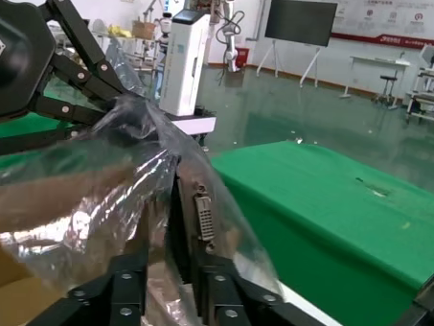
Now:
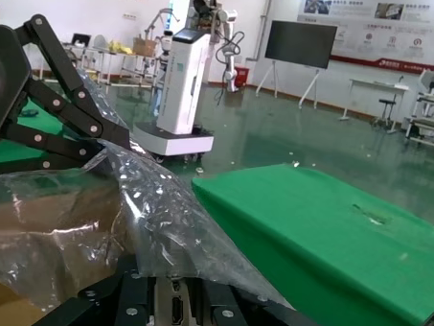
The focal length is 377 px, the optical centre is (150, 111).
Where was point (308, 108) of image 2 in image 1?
[308, 87]
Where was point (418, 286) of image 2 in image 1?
[420, 252]
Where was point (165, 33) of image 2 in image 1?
[164, 15]
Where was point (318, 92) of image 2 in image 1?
[319, 70]
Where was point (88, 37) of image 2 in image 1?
[87, 22]
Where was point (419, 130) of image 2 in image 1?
[420, 106]
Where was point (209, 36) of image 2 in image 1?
[209, 17]
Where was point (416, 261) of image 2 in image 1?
[418, 229]
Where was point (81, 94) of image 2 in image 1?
[104, 67]
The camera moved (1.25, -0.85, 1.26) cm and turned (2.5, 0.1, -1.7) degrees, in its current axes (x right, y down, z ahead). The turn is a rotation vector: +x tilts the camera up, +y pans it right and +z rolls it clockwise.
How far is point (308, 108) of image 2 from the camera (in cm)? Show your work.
Match in image 1: (308, 87)
Lens distortion: small
Corrected for the turn = (308, 87) rotated by (-2.5, -0.1, 1.7) degrees = (307, 108)
Parallax in x = 307 - 308 = -1 px, too small to triangulate
Depth by eye: about 691.6 cm
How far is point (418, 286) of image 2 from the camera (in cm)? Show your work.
Match in image 1: (420, 252)
Lens distortion: small
Corrected for the turn = (420, 252) rotated by (-2.5, -0.1, 1.7) degrees = (419, 279)
Parallax in y = 279 - 286 = -7 px, too small to triangulate
Depth by eye: about 80.8 cm
